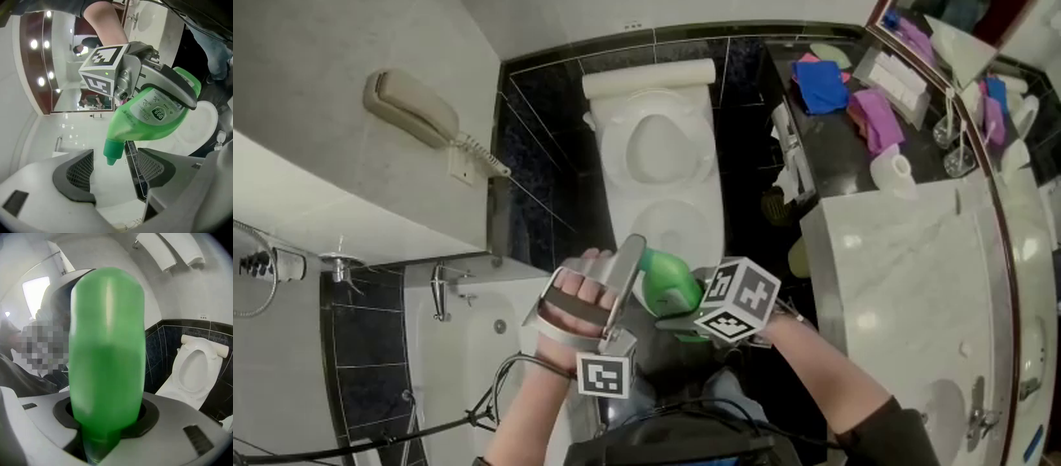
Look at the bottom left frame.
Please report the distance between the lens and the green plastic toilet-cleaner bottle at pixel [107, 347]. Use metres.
In this image, the depth of the green plastic toilet-cleaner bottle at pixel [107, 347] is roughly 0.05 metres.
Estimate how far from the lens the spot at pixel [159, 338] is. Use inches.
From the viewpoint of this photo, the spot at pixel [159, 338] is 28 inches away.
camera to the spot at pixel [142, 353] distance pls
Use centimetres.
The spot at pixel [142, 353] appears at a camera distance of 6 centimetres.
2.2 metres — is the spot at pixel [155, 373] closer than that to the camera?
yes
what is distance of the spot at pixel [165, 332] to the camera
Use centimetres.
The range from the camera to the spot at pixel [165, 332] is 71 centimetres.
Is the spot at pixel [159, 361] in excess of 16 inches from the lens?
yes
